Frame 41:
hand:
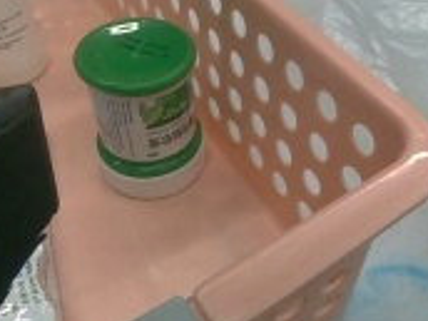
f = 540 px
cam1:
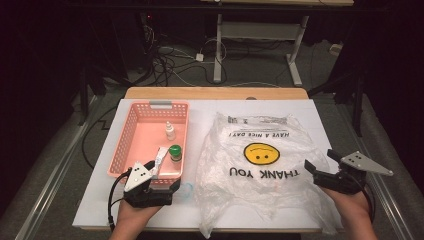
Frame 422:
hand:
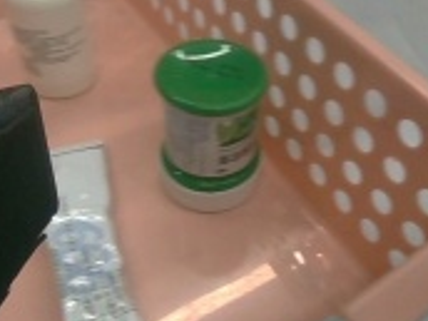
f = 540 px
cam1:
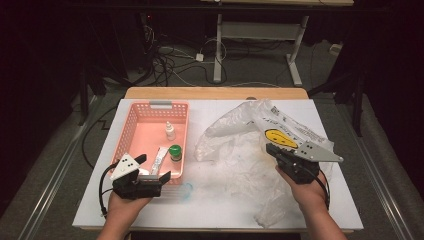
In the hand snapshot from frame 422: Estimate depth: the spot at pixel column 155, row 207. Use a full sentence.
The spot at pixel column 155, row 207 appears at a camera distance of 22cm.
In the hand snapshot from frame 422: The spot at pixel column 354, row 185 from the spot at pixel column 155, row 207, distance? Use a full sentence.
Measured point to point, the spot at pixel column 354, row 185 and the spot at pixel column 155, row 207 are 8cm apart.
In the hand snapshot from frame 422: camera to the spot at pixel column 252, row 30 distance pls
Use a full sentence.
The distance from the camera to the spot at pixel column 252, row 30 comes out to 21cm.
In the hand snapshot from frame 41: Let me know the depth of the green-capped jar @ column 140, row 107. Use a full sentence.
The distance from the camera to the green-capped jar @ column 140, row 107 is 18cm.
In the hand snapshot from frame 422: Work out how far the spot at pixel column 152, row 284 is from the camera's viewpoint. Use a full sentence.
The distance from the camera to the spot at pixel column 152, row 284 is 20cm.
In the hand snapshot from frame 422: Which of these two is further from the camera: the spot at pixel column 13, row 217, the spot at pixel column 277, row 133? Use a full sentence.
Measured from the camera, the farther of the spot at pixel column 13, row 217 and the spot at pixel column 277, row 133 is the spot at pixel column 277, row 133.
